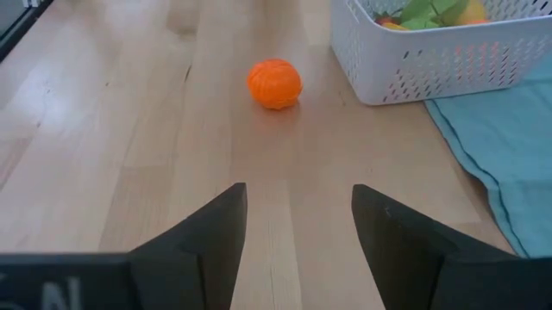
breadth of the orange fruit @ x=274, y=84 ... 49 mm
